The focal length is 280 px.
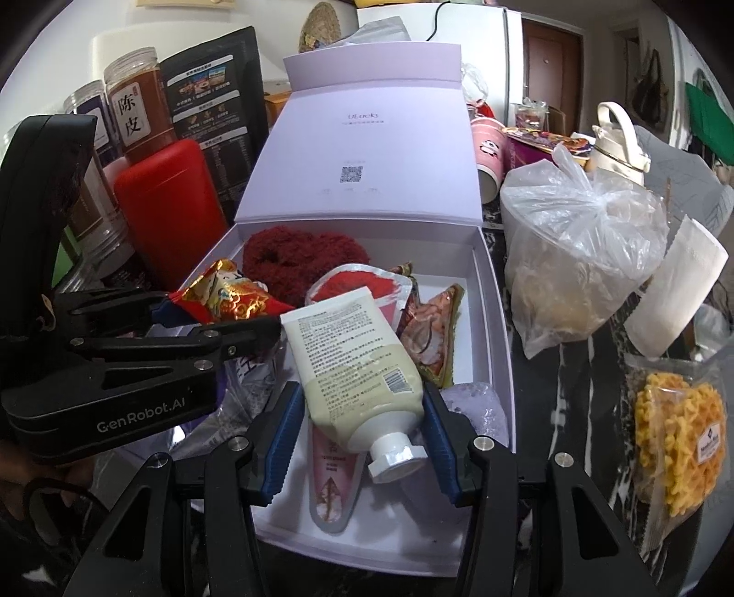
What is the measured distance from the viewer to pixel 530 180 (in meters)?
0.171

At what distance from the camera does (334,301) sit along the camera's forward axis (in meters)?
0.152

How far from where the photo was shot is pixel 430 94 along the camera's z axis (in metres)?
0.242

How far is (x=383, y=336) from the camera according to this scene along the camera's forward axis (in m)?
0.127

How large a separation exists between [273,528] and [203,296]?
0.138m

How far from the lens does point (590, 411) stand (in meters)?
0.143

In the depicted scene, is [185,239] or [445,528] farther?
[185,239]

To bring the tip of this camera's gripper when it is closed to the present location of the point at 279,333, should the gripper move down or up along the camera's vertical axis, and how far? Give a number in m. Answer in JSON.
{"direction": "up", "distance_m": 0.026}

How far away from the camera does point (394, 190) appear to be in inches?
8.51

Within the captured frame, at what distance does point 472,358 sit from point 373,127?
234 mm

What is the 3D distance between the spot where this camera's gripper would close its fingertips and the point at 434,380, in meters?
0.050

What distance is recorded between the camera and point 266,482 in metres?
0.065

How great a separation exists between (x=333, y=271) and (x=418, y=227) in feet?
0.261

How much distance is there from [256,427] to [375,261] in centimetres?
18.4

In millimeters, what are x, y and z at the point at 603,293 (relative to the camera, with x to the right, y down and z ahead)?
(152, -13, 128)

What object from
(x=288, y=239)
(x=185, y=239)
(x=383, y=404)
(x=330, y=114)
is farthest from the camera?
(x=330, y=114)

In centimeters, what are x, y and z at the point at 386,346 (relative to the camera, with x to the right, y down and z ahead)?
(1.1, 1.4, 12.2)

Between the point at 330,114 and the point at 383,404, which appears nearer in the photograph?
the point at 383,404

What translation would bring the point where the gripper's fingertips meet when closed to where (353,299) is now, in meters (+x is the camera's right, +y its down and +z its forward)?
(-0.005, -0.044, 0.021)

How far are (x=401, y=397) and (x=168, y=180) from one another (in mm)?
250

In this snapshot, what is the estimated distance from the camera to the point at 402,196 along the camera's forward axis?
213mm

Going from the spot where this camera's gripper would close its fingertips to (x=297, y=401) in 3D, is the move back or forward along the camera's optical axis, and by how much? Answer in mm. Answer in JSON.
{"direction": "back", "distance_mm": 20}

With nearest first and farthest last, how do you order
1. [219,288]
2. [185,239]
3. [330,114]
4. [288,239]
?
1. [219,288]
2. [288,239]
3. [185,239]
4. [330,114]

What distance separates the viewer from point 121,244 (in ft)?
0.635

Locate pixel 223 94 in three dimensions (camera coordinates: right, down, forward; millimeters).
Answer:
(-156, -249, 221)

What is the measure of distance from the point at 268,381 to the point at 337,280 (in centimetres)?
7.6

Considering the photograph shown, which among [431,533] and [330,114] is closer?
[431,533]
